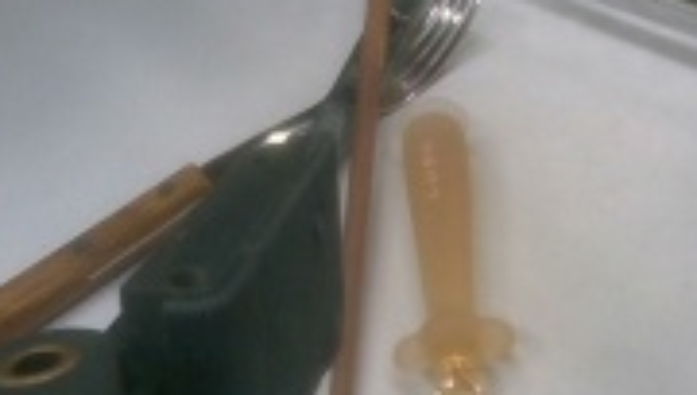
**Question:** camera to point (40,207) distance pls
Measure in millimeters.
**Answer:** Around 294 mm

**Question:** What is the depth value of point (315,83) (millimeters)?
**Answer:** Around 291 mm

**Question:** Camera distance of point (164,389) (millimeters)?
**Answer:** Around 74 mm

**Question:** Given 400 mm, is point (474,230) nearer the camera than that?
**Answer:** Yes

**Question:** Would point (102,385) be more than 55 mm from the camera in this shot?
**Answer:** Yes

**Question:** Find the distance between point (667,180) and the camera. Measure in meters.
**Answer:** Around 0.210 m

